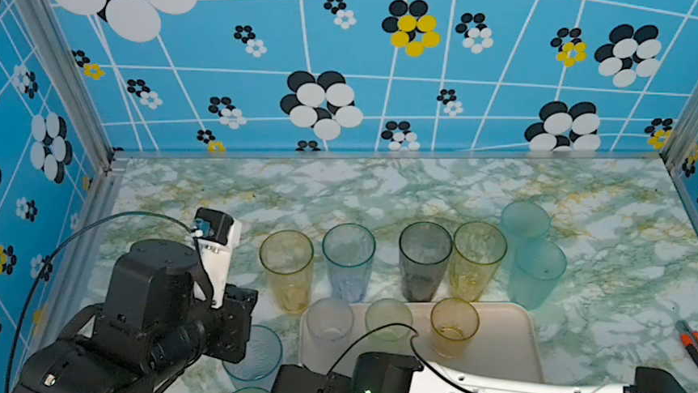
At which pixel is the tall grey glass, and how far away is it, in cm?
(425, 249), 97.8 cm
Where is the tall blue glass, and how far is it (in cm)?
(349, 248), 98.4 cm
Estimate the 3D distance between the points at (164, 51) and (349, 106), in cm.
36.1
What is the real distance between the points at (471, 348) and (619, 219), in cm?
42.2
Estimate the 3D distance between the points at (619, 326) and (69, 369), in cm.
85.5
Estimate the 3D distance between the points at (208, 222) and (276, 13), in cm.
57.9
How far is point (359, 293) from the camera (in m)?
0.984
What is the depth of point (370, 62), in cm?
111.6
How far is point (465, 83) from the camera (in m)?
1.136
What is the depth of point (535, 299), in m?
0.998
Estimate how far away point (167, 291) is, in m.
0.479
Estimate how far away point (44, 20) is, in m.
0.999
